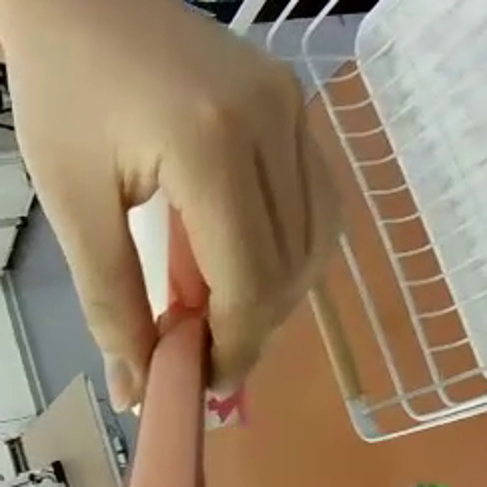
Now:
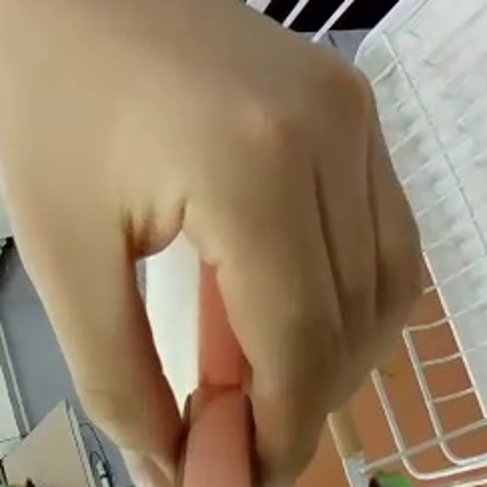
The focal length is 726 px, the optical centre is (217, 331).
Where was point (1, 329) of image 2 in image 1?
[16, 308]
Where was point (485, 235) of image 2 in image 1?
[478, 197]
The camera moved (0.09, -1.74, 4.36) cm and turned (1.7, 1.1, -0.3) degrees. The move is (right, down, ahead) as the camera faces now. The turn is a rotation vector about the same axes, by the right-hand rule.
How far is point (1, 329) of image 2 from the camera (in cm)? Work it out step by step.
Match in image 1: (16, 308)
Lens distortion: too large to triangulate
Estimated depth ~ 528.1 cm
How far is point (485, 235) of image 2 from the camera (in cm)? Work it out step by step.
Match in image 1: (478, 197)
Lens distortion: too large to triangulate
Estimated depth ~ 46.9 cm
